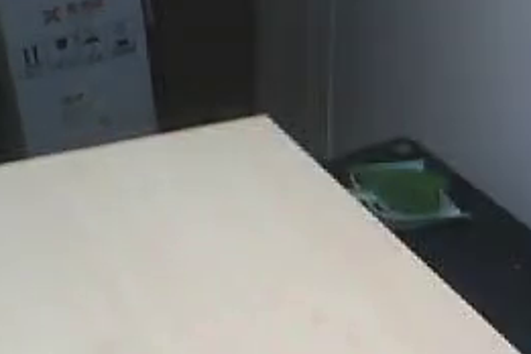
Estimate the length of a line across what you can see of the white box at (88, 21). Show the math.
Physical size ≈ 21.5 cm
Opposite edges: (0, 39), (144, 11)
Size in pixels = √((144 - 0)² + (39 - 11)²) = 147 px
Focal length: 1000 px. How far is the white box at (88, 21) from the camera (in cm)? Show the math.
Distance = focal length × physical size / size in pixels = 1000 × 21.5 / 147 = 146.3 cm
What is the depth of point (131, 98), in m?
1.59
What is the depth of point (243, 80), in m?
1.87
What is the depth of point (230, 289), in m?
0.66
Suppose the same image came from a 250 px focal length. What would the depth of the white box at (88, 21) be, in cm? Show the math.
Distance = focal length × physical size / size in pixels = 250 × 21.5 / 147 = 36.6 cm
